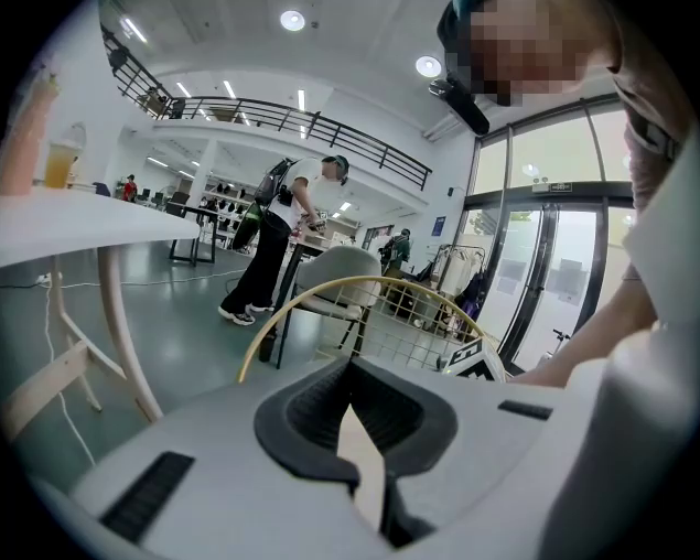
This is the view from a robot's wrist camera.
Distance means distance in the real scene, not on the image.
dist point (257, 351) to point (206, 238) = 4.0 meters.
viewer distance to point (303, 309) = 0.9 meters.
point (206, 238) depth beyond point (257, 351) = 2.3 meters.
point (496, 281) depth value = 2.2 meters.
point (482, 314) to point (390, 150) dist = 4.4 meters.
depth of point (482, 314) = 2.3 meters.
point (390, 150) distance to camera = 3.6 meters.
